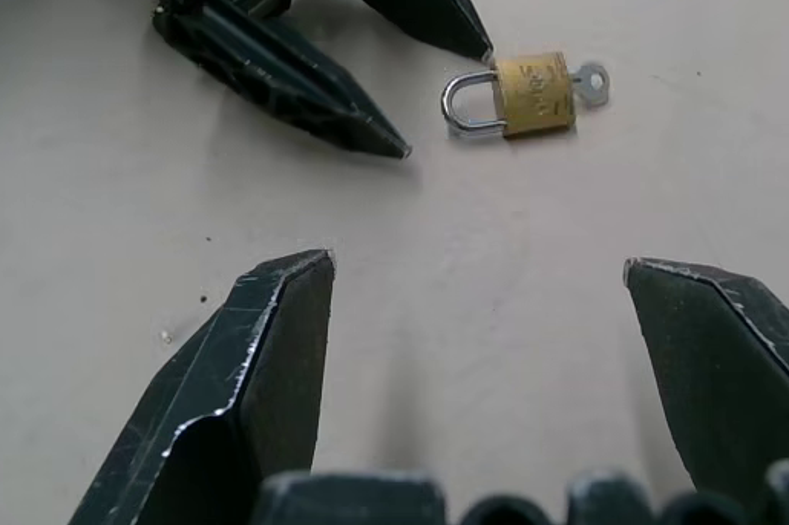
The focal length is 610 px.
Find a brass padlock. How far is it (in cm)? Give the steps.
Location: (533, 88)
Endpoints: (520, 59), (530, 133)
Size in the image = sqrt((530 - 520)^2 + (133 - 59)^2) = 75 px
Physical size: about 2.4 cm
Depth = focal length * physical size / size in the image = 610 * 2.4 / 75 = 19.5 cm
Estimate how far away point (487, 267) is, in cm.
17.0
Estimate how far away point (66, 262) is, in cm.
16.3
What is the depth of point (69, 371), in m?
0.146
